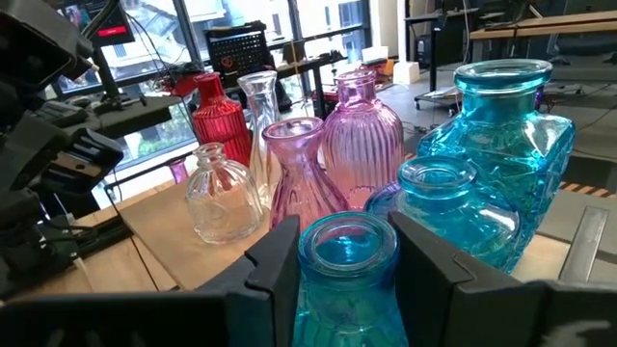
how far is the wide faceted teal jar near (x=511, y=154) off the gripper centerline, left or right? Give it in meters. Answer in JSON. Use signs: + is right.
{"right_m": 0.087}
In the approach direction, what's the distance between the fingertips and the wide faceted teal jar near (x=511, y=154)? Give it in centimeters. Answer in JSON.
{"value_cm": 5.4}
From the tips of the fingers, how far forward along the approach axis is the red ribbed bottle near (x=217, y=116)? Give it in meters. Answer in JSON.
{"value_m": 0.258}
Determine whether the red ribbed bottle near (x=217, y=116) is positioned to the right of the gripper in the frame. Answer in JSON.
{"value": false}
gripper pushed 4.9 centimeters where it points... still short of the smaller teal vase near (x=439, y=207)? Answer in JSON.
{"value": false}
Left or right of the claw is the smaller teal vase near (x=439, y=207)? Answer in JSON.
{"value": "right"}
